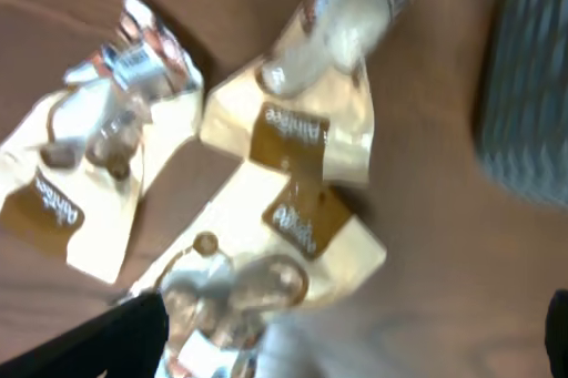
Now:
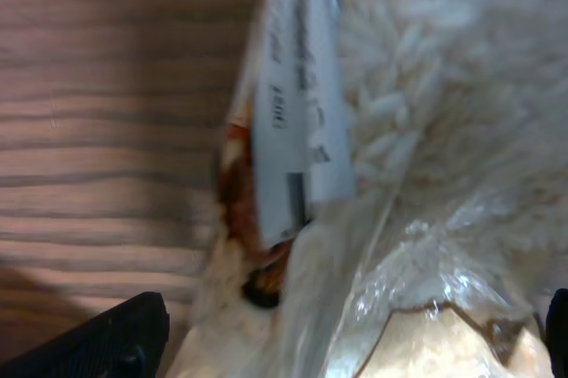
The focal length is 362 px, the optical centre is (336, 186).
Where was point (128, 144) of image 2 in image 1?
[256, 5]
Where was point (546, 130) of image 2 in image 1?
[378, 39]
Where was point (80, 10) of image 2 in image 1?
out of view
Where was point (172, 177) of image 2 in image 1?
[267, 19]
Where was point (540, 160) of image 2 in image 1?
[376, 47]
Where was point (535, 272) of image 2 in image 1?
[369, 80]
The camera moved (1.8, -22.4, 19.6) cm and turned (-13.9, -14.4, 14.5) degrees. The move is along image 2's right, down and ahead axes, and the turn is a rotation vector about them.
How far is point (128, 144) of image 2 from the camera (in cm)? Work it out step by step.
In image 1: (256, 5)
Lens distortion: small
With the camera's turn undone = (256, 5) rotated by (13.9, 14.4, -14.5) degrees = (283, -91)
Parallax in y = -91 - 144 = -235 px
Pixels from centre = -91 - 186 = -277 px
Depth = (focal length * move down - pixels from centre * move ahead) / parallax = (362 * (-22.4) - (-277) * 19.6) / (-235) = (-8108.8 - (-5429.2)) / (-235) = -2679.6 / (-235) = 11.4 cm
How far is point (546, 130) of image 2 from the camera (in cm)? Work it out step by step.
In image 1: (378, 39)
Lens distortion: small
With the camera's turn undone = (378, 39) rotated by (13.9, 14.4, -14.5) degrees = (428, -109)
Parallax in y = -109 - 130 = -239 px
Pixels from centre = -109 - 186 = -295 px
Depth = (focal length * move down - pixels from centre * move ahead) / parallax = (362 * (-22.4) - (-295) * 19.6) / (-239) = (-8108.8 - (-5782)) / (-239) = -2326.8 / (-239) = 9.7 cm
